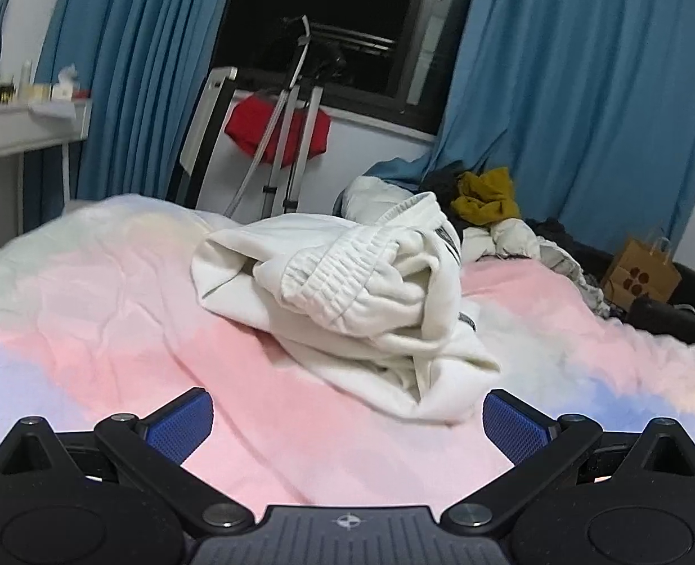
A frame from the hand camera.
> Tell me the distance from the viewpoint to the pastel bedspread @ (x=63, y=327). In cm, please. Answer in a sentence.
Looking through the camera, the pastel bedspread @ (x=63, y=327) is about 29.1 cm away.
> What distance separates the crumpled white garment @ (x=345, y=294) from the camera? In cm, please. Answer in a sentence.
The z-distance from the camera to the crumpled white garment @ (x=345, y=294) is 32.4 cm.
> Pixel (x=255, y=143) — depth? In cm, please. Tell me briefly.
Pixel (x=255, y=143) sits 137.3 cm from the camera.
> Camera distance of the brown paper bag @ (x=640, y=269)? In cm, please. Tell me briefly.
The brown paper bag @ (x=640, y=269) sits 149.7 cm from the camera.
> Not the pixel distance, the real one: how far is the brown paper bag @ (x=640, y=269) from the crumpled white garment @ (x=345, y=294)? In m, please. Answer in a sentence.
The segment joining the brown paper bag @ (x=640, y=269) and the crumpled white garment @ (x=345, y=294) has a length of 1.722 m.
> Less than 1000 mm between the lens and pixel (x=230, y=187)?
no
